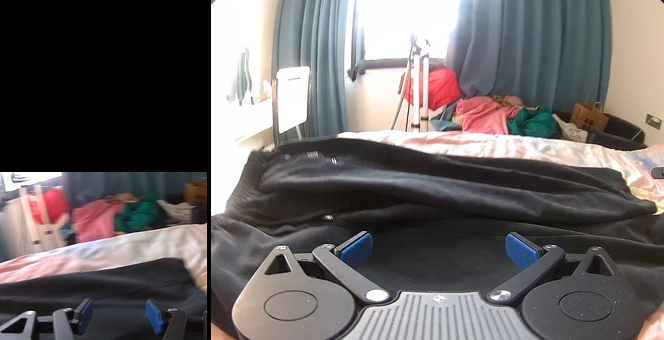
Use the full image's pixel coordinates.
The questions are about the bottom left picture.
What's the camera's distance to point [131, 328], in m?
0.259m
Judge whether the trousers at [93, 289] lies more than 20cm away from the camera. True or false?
True
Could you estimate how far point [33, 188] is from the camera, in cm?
116.0cm
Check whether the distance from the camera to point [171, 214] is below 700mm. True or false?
False
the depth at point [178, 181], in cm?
146.6cm
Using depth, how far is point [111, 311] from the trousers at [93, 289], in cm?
8.4cm
